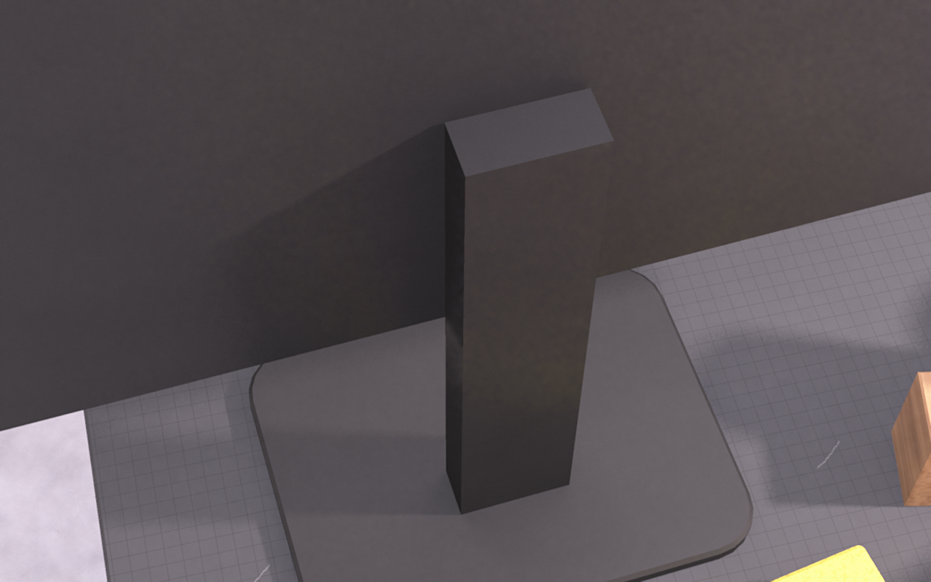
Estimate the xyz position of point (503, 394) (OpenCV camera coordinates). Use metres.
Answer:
(0.016, 0.044, 0.742)

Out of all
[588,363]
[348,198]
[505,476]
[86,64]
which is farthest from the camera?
[588,363]

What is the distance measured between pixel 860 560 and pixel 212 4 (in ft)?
1.367

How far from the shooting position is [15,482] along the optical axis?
65.14 inches

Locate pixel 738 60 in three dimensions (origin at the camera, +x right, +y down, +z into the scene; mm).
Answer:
(101, -85, 640)

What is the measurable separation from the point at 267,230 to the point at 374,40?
10.1 centimetres

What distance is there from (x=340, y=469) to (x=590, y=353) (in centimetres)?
14.1

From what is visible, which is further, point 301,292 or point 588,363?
point 588,363

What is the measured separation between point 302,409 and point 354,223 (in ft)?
0.746

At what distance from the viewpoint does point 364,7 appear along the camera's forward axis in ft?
1.822

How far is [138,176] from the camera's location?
59.0 cm

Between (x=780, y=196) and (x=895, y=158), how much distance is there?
5.2 cm

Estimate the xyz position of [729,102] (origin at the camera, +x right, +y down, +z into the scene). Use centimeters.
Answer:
(10.1, -7.2, 66.1)

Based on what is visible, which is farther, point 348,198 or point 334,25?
point 348,198

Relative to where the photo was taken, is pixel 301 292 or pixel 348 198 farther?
pixel 301 292

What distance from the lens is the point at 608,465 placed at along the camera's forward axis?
2.768ft

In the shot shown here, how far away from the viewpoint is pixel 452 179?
0.628 metres

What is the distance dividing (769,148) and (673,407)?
0.203 metres

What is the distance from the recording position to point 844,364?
2.911ft

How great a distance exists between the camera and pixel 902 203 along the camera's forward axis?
943 mm

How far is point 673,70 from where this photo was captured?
0.633 meters

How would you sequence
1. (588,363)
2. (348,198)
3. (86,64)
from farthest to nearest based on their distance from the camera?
1. (588,363)
2. (348,198)
3. (86,64)

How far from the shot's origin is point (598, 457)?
2.775 feet
